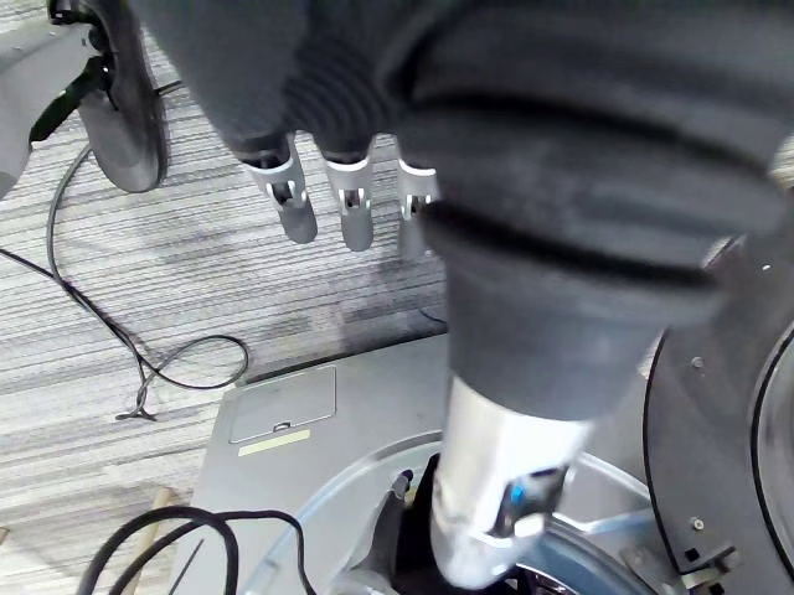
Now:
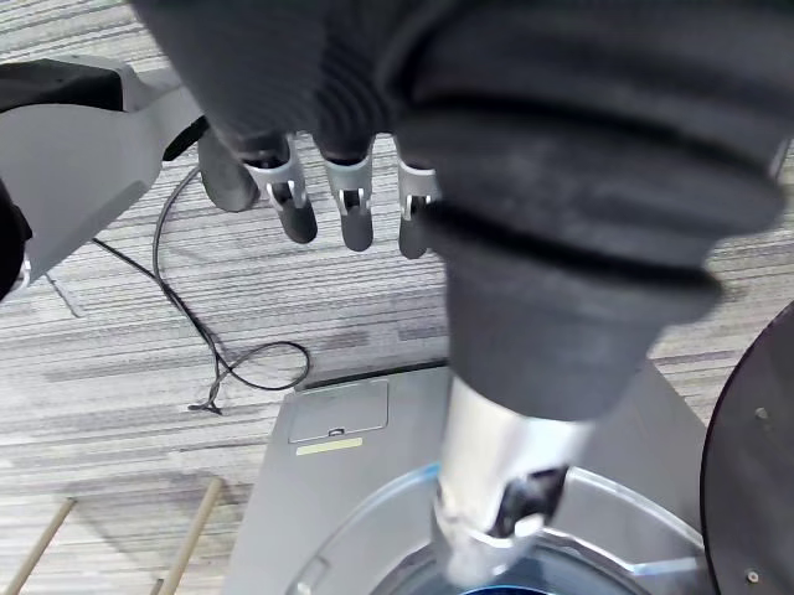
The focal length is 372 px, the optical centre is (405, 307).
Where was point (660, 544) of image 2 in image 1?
[611, 500]
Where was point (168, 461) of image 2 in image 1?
[105, 476]
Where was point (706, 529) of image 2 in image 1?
[651, 481]
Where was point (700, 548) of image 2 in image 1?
[647, 499]
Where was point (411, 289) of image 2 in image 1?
[350, 267]
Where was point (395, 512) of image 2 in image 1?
[346, 503]
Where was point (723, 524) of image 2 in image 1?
[667, 475]
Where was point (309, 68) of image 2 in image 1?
on the gripper
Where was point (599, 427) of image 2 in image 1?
hidden
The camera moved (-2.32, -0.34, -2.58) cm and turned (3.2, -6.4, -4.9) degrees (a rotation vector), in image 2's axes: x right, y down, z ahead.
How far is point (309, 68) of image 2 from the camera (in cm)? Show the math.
Match in image 1: it moves with the camera, so can't triangulate
Depth: about 5.6 cm
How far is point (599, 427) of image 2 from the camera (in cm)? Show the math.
Match in image 1: hidden, so can't triangulate
Depth: about 42.1 cm
